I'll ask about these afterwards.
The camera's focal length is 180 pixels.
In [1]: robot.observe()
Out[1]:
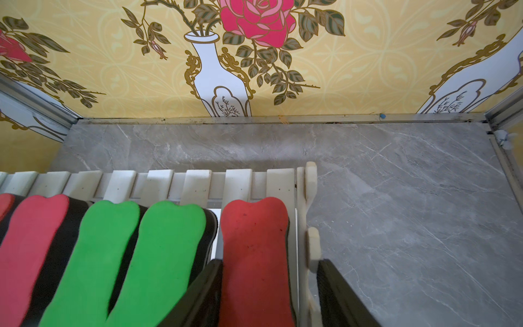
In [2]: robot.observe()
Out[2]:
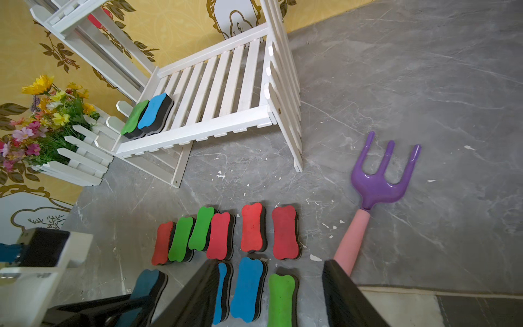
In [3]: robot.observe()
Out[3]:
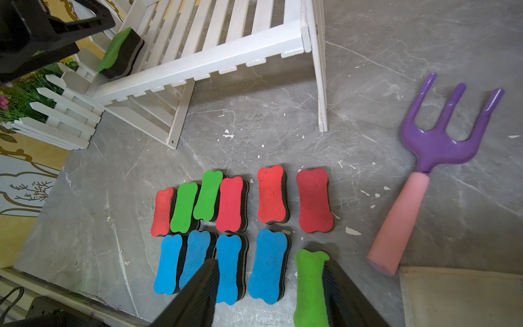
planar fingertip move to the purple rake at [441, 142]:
19.2 centimetres to the right, 1.8 centimetres up
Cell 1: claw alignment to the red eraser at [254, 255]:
0.7 centimetres to the left, 1.2 centimetres up
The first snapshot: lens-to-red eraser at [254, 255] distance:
8.9 centimetres
